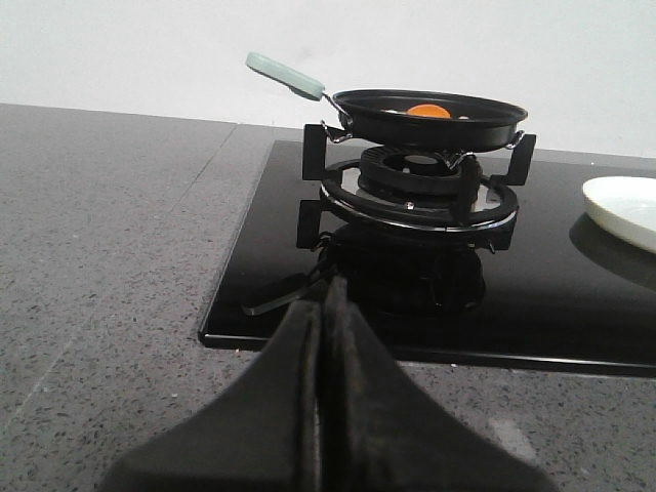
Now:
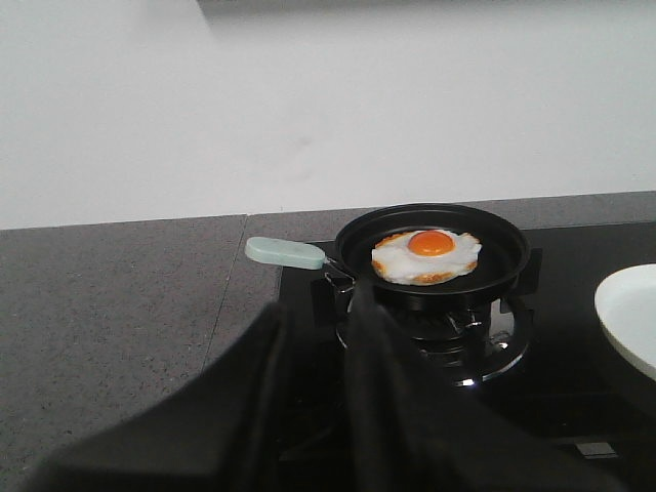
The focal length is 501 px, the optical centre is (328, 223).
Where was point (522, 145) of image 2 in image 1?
[517, 88]
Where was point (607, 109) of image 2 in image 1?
[601, 63]
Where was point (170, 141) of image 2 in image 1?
[171, 30]
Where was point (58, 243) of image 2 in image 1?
[39, 114]
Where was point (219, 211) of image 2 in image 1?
[210, 115]
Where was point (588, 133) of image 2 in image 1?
[581, 86]
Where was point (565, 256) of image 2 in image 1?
[551, 177]
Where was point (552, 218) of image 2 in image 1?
[540, 158]
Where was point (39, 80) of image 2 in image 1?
out of view
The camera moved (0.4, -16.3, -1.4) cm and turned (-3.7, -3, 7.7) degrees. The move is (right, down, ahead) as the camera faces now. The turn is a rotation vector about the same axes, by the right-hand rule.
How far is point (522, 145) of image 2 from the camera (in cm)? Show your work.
In image 1: (517, 88)
Lens distortion: small
With the camera's turn undone = (517, 88) rotated by (3.7, 3, -7.7) degrees = (529, 22)
Shift in y = 22 - 145 = -123 px
Pixels from centre = 22 - 223 = -201 px
Depth = (focal length * move down - pixels from centre * move ahead) / shift = (501 * (-16.3) - (-201) * (-1.4)) / (-123) = (-8166.3 - 281.4) / (-123) = -8447.7 / (-123) = 68.7 cm
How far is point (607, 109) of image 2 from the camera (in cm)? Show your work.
In image 1: (601, 63)
Lens distortion: small
With the camera's turn undone = (601, 63) rotated by (3.7, 3, -7.7) degrees = (616, -18)
Shift in y = -18 - 109 = -127 px
Pixels from centre = -18 - 223 = -241 px
Depth = (focal length * move down - pixels from centre * move ahead) / shift = (501 * (-16.3) - (-241) * (-1.4)) / (-127) = (-8166.3 - 337.4) / (-127) = -8503.7 / (-127) = 67.0 cm
